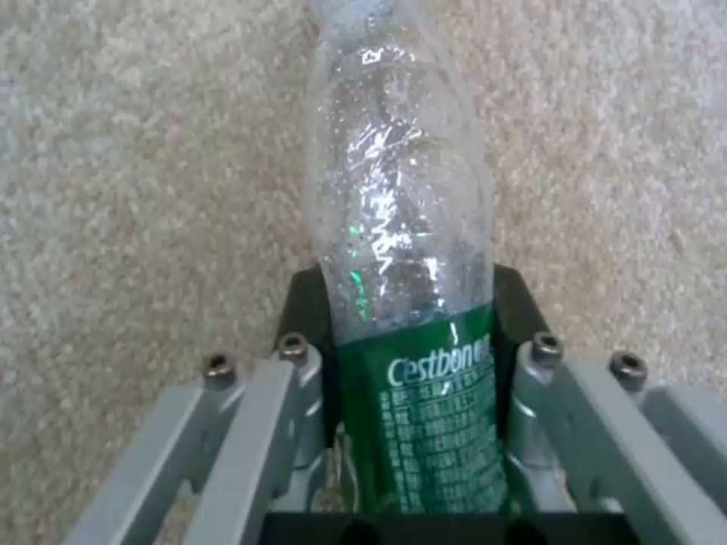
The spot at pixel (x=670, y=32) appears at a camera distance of 159 mm.
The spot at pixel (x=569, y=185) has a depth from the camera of 141 mm.
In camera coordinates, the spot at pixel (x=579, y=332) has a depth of 138 mm.
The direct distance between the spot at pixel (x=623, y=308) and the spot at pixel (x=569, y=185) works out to 41 mm.
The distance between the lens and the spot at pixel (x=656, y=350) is 142 mm.
